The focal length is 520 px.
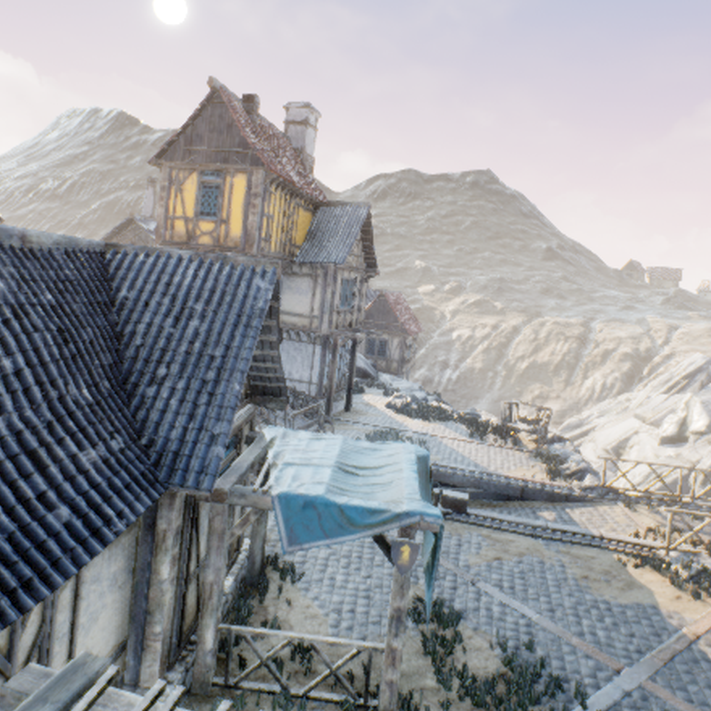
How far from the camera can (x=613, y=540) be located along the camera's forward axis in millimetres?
14482

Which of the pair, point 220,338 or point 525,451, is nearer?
point 220,338

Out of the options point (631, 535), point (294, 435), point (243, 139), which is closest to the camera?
point (294, 435)

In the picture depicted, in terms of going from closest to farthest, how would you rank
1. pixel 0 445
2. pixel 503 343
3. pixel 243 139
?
pixel 0 445 → pixel 243 139 → pixel 503 343

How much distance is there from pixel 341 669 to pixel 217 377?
17.2 feet

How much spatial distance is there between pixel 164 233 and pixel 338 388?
10831 millimetres

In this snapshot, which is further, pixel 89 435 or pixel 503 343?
pixel 503 343

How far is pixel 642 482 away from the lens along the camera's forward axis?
37.9 metres

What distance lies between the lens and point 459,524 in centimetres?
1479

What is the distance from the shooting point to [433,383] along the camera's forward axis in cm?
6356

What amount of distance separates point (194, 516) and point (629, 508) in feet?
47.1

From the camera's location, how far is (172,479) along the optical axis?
271 inches

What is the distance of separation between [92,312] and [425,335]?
224 feet

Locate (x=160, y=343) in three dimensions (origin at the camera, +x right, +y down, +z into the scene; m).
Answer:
(-2.95, -0.23, 8.00)

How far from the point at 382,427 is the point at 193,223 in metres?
11.8

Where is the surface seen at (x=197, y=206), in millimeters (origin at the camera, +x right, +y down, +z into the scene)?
(-5802, -5601, 18773)

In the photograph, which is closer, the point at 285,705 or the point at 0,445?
the point at 0,445

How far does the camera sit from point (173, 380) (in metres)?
7.67

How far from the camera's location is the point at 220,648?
9.16 metres

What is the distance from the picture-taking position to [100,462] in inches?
242

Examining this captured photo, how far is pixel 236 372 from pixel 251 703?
4.80 metres

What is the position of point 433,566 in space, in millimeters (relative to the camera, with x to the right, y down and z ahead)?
(1208, 3142, 8268)

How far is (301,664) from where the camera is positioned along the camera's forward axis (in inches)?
355
